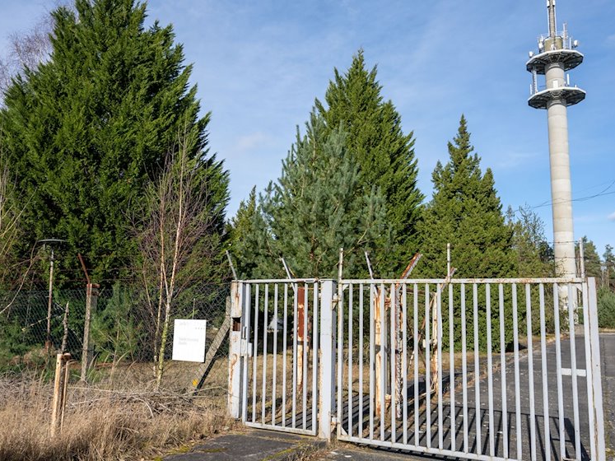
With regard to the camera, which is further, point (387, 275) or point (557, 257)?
point (557, 257)

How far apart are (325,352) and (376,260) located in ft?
25.1

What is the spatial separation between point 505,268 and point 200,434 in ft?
53.6

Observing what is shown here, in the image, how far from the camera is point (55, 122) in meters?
13.2

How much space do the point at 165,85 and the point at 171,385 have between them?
10.2m

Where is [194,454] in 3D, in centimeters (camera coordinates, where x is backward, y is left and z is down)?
(-522, 119, 237)

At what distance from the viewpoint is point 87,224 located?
500 inches

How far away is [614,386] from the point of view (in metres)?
11.9

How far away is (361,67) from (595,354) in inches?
720

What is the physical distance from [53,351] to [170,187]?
3.88 metres

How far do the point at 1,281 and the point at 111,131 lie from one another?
4.94m

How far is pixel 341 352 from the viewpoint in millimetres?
6002

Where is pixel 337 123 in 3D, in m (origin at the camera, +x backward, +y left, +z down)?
(-20.76, -1.29, -4.53)

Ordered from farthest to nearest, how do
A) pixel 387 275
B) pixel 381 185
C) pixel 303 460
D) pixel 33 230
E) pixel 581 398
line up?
pixel 381 185 > pixel 387 275 > pixel 33 230 > pixel 581 398 > pixel 303 460

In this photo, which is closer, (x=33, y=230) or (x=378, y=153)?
(x=33, y=230)

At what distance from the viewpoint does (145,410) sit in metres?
5.98

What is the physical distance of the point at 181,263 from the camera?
9.13 metres

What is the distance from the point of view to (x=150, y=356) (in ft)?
34.7

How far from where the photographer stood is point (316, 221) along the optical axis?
1110 cm

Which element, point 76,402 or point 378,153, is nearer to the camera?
point 76,402

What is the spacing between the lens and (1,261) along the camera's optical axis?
9871mm

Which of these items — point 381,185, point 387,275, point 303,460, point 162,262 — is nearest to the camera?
point 303,460

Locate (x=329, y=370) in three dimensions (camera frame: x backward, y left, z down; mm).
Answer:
(-5934, -270, 1692)
